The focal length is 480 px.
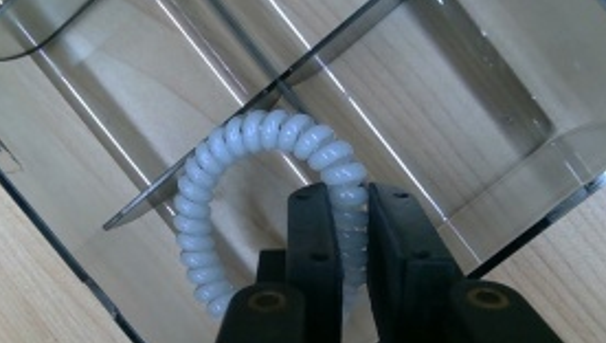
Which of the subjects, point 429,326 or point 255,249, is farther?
point 255,249

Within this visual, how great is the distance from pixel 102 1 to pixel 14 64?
0.113ft

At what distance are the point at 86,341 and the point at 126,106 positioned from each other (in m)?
0.08

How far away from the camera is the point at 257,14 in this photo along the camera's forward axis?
0.14 meters

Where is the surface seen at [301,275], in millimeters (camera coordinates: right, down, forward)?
(0, 17, 76)

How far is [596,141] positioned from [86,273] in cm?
12.5

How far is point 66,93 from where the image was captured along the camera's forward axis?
0.489 feet

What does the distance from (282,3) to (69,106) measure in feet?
0.24

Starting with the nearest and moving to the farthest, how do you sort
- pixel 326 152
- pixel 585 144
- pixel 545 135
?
pixel 326 152, pixel 585 144, pixel 545 135

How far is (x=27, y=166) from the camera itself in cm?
15.1

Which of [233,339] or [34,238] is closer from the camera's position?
[233,339]

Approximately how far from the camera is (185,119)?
0.15 meters

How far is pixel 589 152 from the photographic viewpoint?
0.371 ft

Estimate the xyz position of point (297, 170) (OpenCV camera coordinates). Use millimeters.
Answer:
(-2, 0, 147)

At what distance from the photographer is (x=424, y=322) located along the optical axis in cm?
7.5

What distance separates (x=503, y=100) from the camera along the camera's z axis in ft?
0.47

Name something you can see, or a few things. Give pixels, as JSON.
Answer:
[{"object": "white spiral hair tie", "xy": [220, 216]}]

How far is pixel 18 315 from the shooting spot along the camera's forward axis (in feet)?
0.51
